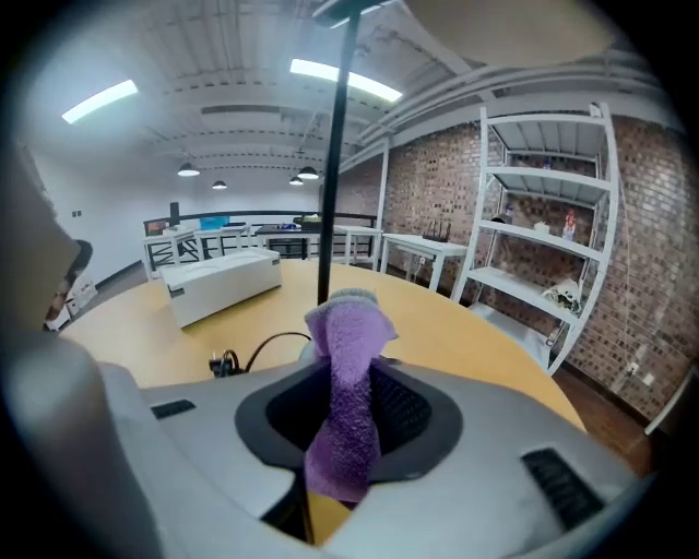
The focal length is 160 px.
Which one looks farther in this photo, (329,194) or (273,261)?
(273,261)

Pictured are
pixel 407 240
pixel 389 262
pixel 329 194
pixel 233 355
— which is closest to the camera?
pixel 329 194

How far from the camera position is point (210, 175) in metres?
3.443

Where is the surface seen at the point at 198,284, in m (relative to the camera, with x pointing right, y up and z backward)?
(-0.251, -0.016, -0.213)

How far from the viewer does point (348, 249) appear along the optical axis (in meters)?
2.164

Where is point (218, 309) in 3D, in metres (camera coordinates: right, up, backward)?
(-0.242, -0.065, -0.252)

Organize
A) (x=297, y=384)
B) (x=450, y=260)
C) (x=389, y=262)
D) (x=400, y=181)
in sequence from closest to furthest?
(x=297, y=384), (x=450, y=260), (x=400, y=181), (x=389, y=262)

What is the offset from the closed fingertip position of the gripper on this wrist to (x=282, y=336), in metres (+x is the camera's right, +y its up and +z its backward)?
(-0.094, -0.040, -0.120)

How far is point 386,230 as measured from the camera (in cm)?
307.1

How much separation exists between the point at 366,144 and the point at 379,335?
4021 mm

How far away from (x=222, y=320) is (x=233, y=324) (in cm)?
2.8

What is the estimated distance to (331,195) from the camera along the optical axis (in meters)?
0.118

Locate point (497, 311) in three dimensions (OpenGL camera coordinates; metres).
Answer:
(1.544, -0.387, -1.342)

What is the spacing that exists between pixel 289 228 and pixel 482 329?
187.4cm

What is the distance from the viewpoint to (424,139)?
1.927m

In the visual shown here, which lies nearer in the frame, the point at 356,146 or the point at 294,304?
the point at 294,304

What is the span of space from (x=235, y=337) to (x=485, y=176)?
156.5 cm

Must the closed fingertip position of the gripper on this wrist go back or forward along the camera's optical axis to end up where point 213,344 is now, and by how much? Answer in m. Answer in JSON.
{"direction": "forward", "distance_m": 0.080}

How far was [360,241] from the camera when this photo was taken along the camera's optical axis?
11.157 feet

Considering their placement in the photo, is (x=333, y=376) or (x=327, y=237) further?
(x=327, y=237)

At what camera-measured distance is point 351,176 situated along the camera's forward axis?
414.9 centimetres

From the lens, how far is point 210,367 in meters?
0.133

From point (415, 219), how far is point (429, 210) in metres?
0.302

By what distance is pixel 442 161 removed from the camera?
5.796ft

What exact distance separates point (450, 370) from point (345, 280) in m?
0.335

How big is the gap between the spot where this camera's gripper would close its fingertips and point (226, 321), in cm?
24.4

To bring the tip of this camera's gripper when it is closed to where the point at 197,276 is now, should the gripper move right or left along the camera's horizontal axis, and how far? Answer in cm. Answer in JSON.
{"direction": "left", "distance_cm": 24.8}
